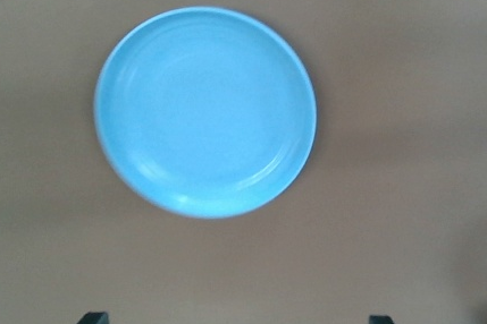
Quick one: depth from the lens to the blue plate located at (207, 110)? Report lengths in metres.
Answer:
0.413
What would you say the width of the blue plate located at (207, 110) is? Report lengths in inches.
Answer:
7.9
